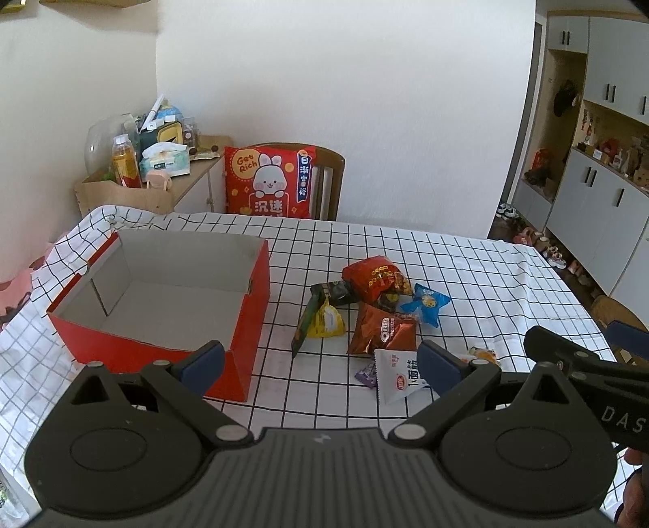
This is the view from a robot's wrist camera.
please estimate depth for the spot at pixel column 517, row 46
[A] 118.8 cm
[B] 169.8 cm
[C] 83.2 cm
C

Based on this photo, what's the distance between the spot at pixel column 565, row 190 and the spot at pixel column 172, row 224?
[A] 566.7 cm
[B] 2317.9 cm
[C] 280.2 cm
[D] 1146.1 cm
C

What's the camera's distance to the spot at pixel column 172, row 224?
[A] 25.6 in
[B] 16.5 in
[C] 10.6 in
A

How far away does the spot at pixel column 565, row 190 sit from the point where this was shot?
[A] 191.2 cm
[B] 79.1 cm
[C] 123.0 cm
A

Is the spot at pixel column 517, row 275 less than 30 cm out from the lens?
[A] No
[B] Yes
A

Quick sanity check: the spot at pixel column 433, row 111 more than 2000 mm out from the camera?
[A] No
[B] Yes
A

